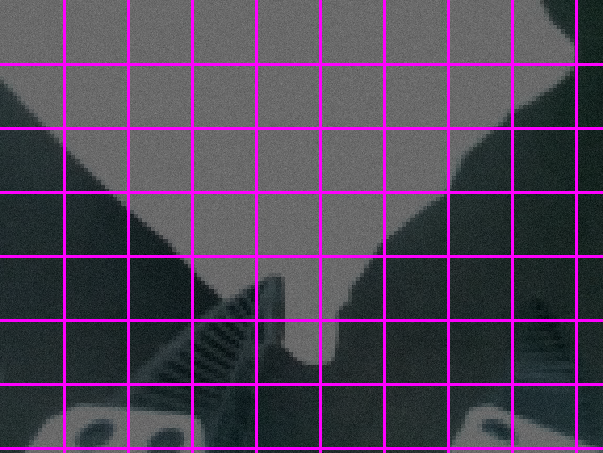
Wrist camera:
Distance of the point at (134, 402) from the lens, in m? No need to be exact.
0.08 metres
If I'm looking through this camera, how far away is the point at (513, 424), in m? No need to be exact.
0.07 metres
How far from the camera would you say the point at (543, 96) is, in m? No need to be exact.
0.18 metres
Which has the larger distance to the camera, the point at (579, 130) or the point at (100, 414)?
the point at (579, 130)
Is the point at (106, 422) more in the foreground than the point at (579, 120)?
yep
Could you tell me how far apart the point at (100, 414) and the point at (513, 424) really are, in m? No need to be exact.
0.07 metres
